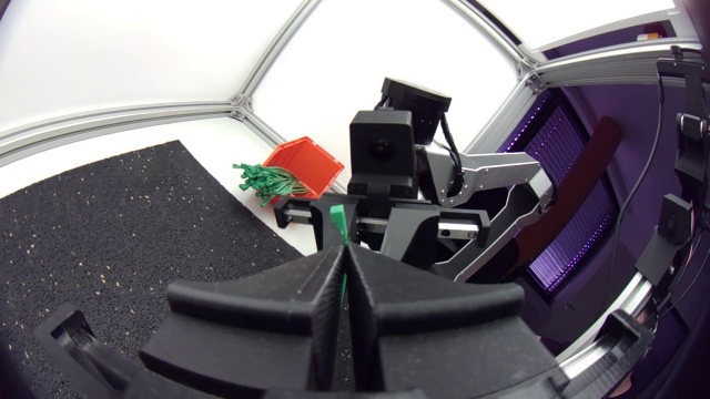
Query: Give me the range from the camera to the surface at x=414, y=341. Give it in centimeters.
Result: About 3.5 cm.
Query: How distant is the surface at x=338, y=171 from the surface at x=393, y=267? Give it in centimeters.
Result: About 58.5 cm.
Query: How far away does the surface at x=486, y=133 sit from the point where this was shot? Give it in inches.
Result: About 27.0 in.
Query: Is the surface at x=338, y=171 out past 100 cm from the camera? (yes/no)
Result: No.
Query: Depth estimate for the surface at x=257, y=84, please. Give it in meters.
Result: About 0.795 m.
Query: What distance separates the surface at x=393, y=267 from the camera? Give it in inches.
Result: About 2.7 in.
